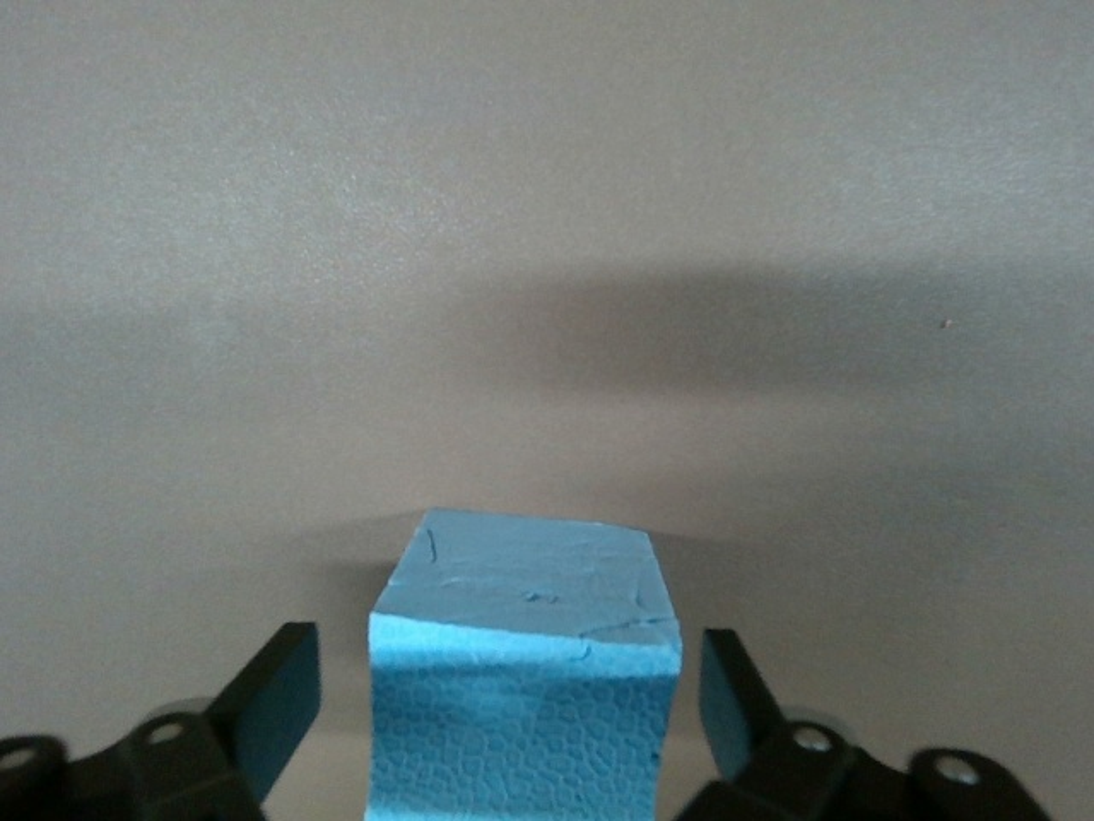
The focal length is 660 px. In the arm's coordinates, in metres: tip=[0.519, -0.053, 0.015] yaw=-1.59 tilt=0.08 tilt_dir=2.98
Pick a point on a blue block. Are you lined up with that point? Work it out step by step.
Blue block: pixel (515, 683)
Where the gripper would land: (510, 668)
Offset right in the picture ~ 0.005 m
Offset up in the picture ~ 0.024 m (measured parallel to the ground, though from here the point appears below the landing spot)
Picture right, in the arm's axes = (cos(yaw), sin(yaw)) = (cos(-1.59), sin(-1.59)) = (-0.019, -1.000)
Picture up, in the arm's axes = (-sin(yaw), cos(yaw)) = (1.000, -0.019)
Move = offset right * picture right + offset up * picture up = 0.005 * (-0.019, -1.000) + 0.024 * (1.000, -0.019) = (0.024, -0.005) m
Goal = tip + move = (0.519, -0.053) + (0.024, -0.005) = (0.543, -0.058) m
Distance to move = sqrt(0.024**2 + (-0.005)**2) = 0.025 m
Lined up (within 0.02 m)? 0.025 >= 0.02, so no
